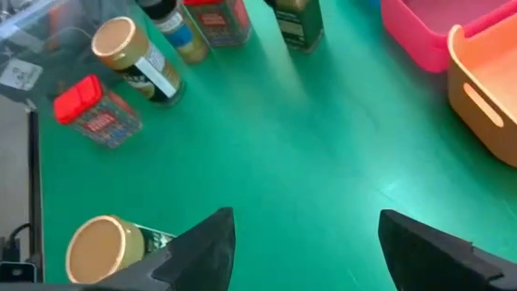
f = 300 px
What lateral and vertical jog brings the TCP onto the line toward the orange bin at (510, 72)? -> right 22.9 cm, up 4.1 cm
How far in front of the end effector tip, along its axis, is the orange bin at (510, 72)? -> 23.0 cm
